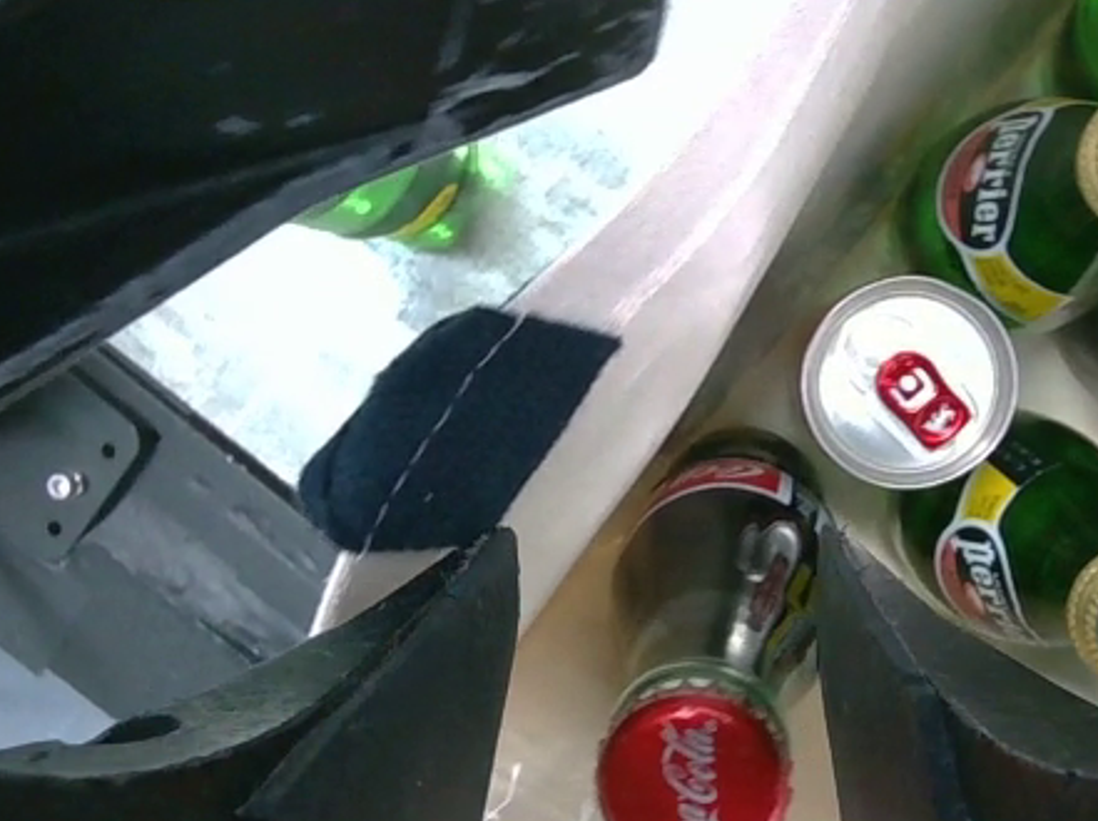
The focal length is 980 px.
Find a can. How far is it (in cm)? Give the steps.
Pixel: (907, 376)
Endpoints: (813, 336), (1004, 432)
Span in the image = √((1004 - 813)² + (432 - 336)²) = 214 px
Physical span ≈ 5.2 cm
Depth = focal length × physical span / span in the image = 980 × 5.2 / 214 = 23.8 cm
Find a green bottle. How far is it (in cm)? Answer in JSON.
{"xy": [1012, 215], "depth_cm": 23.2}
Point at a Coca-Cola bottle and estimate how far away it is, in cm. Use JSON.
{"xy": [713, 583], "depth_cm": 19.5}
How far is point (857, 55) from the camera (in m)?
0.160
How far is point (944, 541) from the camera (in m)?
0.266
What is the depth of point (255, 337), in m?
0.387
